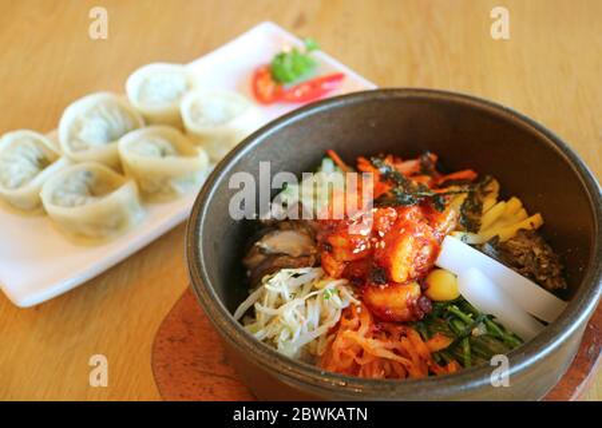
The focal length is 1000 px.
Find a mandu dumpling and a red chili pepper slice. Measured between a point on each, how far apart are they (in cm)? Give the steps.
Mandu dumpling: at (91, 202), depth ≈ 52.8 cm
Red chili pepper slice: at (292, 92), depth ≈ 60.9 cm
Gap across the image ≈ 12.5 cm
Depth gap = 60.9 − 52.8 = 8.1 cm
Distance = √(gap across the image² + depth gap²) = √(12.5² + 8.1²) = 14.9 cm
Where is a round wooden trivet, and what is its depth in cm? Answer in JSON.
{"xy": [220, 381], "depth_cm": 41.2}
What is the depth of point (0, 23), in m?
0.70
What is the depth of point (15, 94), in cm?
63.3
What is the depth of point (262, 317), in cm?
42.0
